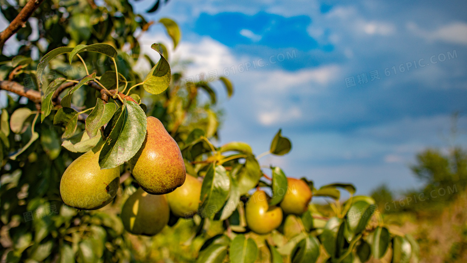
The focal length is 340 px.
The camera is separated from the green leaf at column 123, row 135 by 14 inches.
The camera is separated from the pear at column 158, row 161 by 15 inches.
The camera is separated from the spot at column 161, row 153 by 15 inches.
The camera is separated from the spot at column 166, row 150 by 15 inches.
